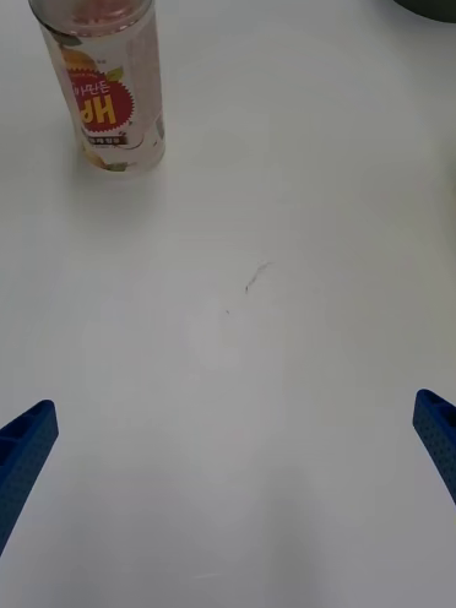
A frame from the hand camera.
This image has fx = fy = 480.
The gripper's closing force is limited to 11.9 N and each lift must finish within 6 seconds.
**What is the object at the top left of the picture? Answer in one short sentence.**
It is a drink bottle with a colourful label with Korean writing.

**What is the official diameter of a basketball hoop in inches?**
18 inches

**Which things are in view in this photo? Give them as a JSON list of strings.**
["drink bottle", "white surface", "two blue gripper fingers", "dark object with a curved edge, partly in view"]

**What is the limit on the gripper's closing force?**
11.9 N

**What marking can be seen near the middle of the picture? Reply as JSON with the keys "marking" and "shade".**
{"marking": "thin scuff or scratch", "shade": "dark"}

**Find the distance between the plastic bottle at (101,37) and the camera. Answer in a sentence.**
The estimated depth of the plastic bottle at (101,37) from the camera is 24.2 centimetres.

